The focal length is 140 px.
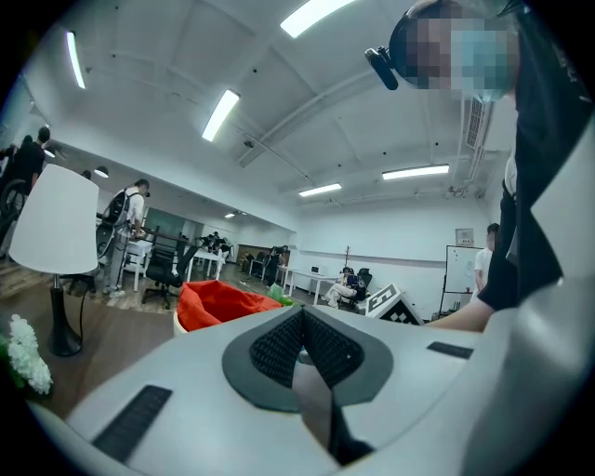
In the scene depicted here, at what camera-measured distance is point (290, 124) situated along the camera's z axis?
2286mm

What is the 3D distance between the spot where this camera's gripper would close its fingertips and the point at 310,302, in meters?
3.74

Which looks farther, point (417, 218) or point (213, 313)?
point (417, 218)

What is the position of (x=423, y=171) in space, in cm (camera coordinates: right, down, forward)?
(214.9, -112.1, 181.9)

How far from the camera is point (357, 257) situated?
3715 mm

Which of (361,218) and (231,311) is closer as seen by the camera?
(231,311)

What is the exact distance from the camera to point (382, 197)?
3432 mm

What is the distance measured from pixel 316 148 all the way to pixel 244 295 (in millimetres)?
3317

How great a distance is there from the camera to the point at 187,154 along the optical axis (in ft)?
8.53

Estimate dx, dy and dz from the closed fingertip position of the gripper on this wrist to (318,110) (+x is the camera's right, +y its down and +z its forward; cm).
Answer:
(32.6, -220.8, 179.3)

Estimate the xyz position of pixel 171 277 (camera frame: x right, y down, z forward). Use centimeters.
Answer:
(-182.8, 59.3, 156.7)

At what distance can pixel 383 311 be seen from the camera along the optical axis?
15.2 centimetres

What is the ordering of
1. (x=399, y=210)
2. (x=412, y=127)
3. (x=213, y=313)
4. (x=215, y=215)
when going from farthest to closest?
(x=215, y=215), (x=399, y=210), (x=412, y=127), (x=213, y=313)

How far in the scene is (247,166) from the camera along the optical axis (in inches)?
145.99

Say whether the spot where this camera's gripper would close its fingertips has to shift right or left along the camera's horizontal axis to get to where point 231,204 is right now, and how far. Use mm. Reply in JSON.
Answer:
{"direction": "left", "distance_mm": 1823}

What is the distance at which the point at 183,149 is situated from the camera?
250.8 cm

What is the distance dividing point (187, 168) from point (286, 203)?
3155 millimetres

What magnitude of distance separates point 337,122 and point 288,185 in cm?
260.5

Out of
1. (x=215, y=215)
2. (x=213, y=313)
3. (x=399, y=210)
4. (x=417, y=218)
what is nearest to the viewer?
(x=213, y=313)

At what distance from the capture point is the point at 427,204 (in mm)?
2792

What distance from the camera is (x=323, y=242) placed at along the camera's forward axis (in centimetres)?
450.2

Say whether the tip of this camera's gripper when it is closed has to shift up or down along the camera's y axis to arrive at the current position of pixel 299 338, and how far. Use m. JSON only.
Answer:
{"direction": "down", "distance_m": 0.027}

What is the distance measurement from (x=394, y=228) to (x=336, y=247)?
1.75 m

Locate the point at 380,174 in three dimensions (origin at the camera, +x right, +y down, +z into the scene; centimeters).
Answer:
(191.7, -145.7, 286.2)

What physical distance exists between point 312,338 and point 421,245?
3951 mm

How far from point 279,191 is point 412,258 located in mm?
4341

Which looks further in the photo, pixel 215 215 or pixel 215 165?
pixel 215 215
